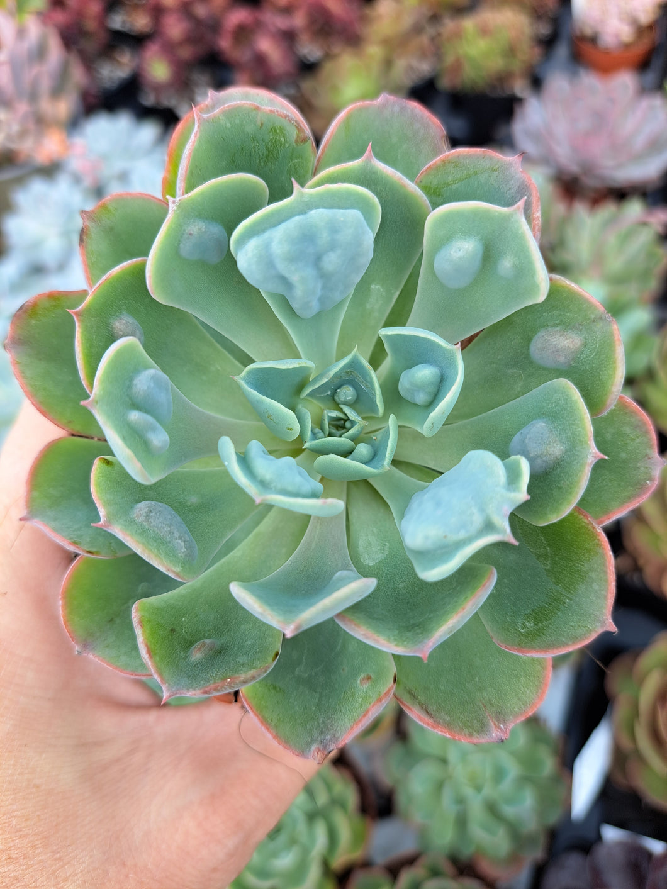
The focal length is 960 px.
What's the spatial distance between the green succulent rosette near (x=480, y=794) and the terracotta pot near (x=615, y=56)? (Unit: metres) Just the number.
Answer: 0.483
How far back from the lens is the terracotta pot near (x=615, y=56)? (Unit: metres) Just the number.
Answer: 0.641
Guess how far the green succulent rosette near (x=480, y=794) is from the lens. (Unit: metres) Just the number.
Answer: 0.427
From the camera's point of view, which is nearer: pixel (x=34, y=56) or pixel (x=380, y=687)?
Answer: pixel (x=380, y=687)
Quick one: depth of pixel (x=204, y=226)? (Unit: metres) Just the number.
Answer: 0.276
